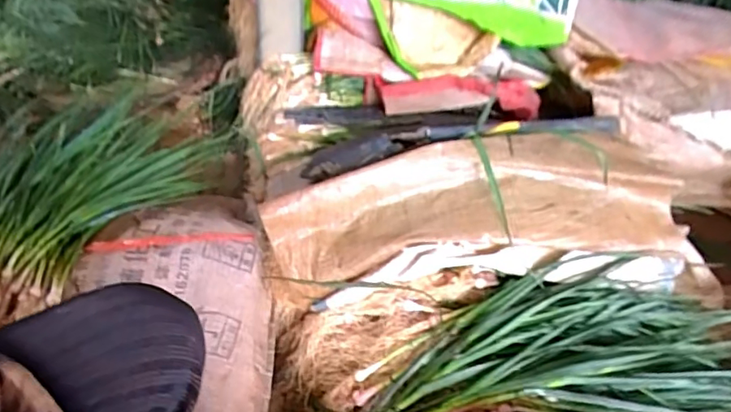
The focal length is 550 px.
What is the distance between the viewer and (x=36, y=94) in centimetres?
128.8

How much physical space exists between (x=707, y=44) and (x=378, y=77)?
66.7 cm

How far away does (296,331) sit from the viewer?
76.1cm

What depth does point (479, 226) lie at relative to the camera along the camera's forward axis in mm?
709

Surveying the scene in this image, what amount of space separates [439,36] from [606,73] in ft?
1.240

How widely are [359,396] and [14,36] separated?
124.6cm

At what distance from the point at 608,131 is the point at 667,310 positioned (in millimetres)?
263

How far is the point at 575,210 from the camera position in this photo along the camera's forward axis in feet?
2.397

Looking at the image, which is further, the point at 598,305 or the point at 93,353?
the point at 598,305

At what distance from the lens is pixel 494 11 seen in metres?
0.954

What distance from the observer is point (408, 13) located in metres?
0.972

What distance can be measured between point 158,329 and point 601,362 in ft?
1.825

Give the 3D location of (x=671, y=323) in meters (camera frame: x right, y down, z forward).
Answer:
(0.411, 0.159, 0.759)

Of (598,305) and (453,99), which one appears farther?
(453,99)

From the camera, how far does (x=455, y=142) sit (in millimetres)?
728

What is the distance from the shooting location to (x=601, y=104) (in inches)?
39.58

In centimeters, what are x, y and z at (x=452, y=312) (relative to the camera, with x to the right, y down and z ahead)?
(11.0, 13.7, 70.7)

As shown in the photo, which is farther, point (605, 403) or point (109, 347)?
point (605, 403)

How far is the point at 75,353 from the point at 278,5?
730mm

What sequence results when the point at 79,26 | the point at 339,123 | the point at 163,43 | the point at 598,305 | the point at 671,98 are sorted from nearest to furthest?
the point at 598,305 → the point at 339,123 → the point at 671,98 → the point at 79,26 → the point at 163,43

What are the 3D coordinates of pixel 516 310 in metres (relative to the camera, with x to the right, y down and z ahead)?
(0.189, 0.131, 0.700)

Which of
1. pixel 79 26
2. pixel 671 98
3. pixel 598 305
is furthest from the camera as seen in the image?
pixel 79 26

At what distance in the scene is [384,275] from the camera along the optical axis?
27.70 inches
